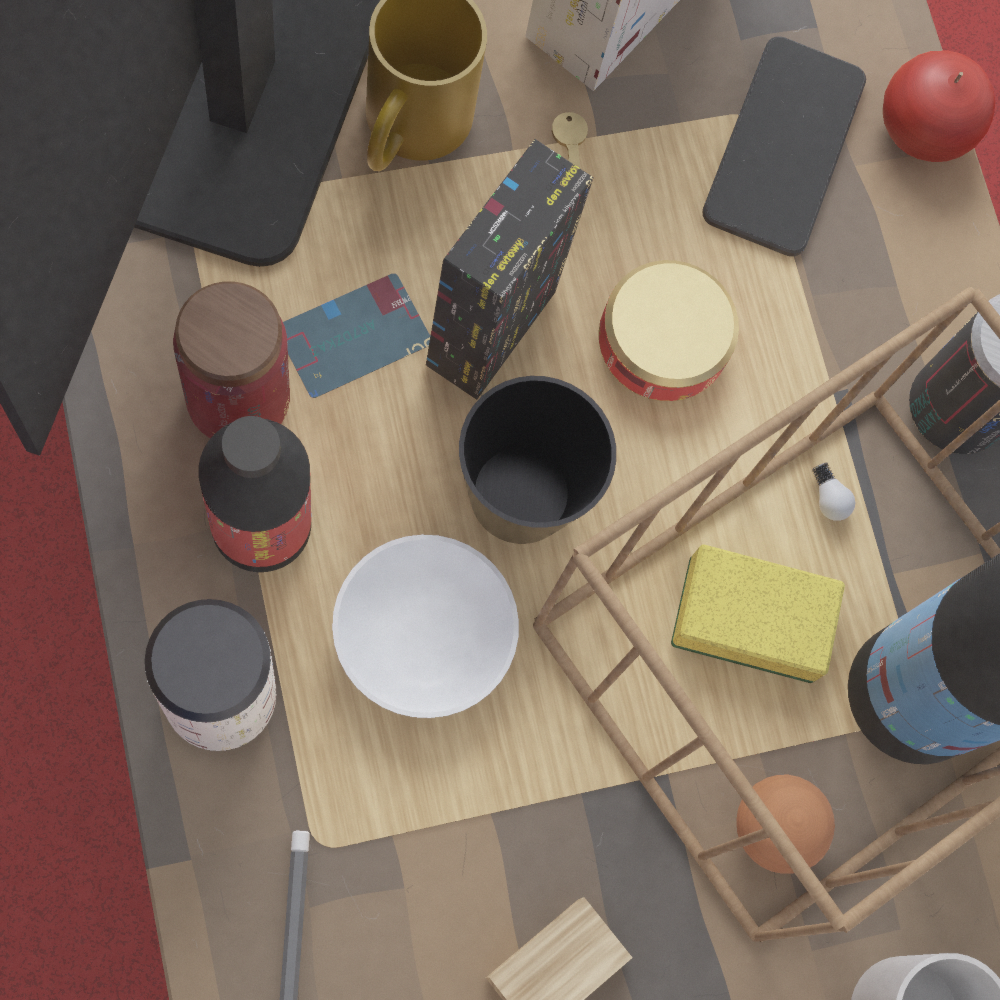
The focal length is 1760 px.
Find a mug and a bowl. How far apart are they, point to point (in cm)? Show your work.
Mug: pixel (423, 55), depth ~ 115.2 cm
Bowl: pixel (425, 626), depth ~ 106.1 cm
Gap in the image plane ~ 36.7 cm
Depth gap = 115.2 - 106.1 = 9.1 cm
Total distance = sqrt(gap in the image plane**2 + depth gap**2) = sqrt(36.7**2 + 9.1**2) = 37.8 cm
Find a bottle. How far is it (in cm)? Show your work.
Location: (257, 493)
Edges: (202, 494), (310, 494)
Size in the image = 310 - 202 = 108 px
Physical size ~ 5.8 cm
Depth = focal length * physical size / size in the image = 1760 * 5.8 / 108 = 94.5 cm
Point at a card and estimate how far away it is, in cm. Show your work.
Location: (354, 335)
Edges: (337, 298), (371, 371)
Size in the image = sqrt((371 - 337)**2 + (371 - 298)**2) = 81 px
Physical size ~ 5.3 cm
Depth = focal length * physical size / size in the image = 1760 * 5.3 / 81 = 115.2 cm
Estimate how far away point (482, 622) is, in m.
1.061
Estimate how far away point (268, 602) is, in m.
1.060
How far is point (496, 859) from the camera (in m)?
1.033
